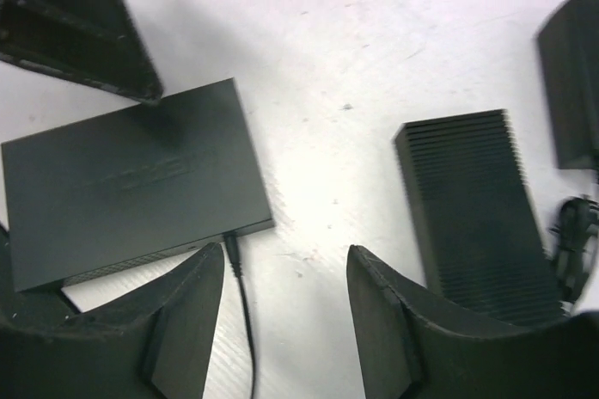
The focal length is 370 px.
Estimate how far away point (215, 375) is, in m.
0.226
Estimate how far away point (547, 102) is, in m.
0.256
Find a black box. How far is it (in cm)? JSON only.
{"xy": [134, 182], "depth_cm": 23.1}
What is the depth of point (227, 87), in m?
0.244
